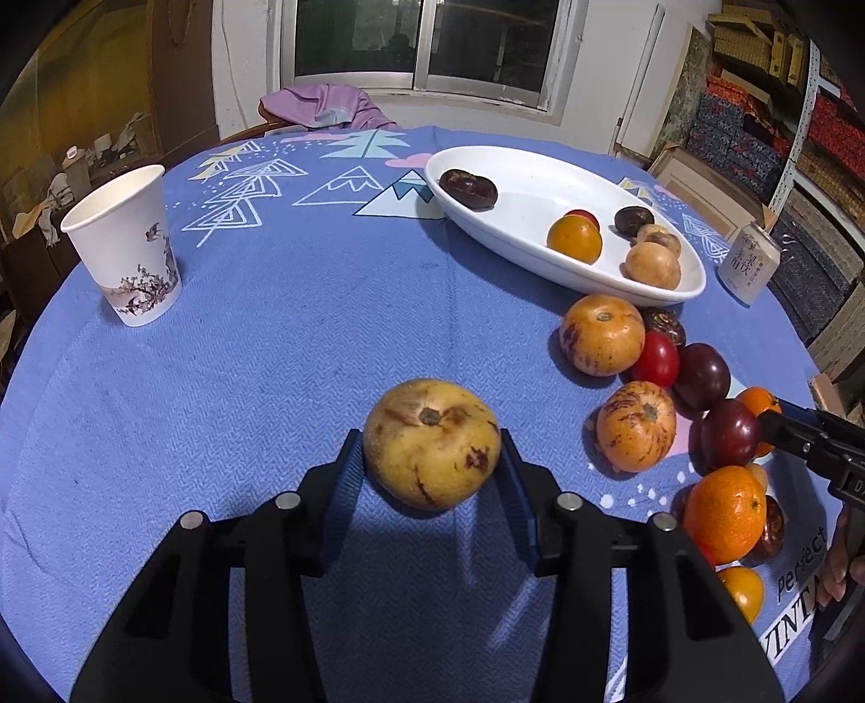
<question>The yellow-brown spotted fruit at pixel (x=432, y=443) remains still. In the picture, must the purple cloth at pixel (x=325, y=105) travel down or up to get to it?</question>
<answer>down</answer>
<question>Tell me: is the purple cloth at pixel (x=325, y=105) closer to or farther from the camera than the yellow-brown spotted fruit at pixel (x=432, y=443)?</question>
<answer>farther</answer>
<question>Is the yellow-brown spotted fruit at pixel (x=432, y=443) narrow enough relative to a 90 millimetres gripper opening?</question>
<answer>yes</answer>
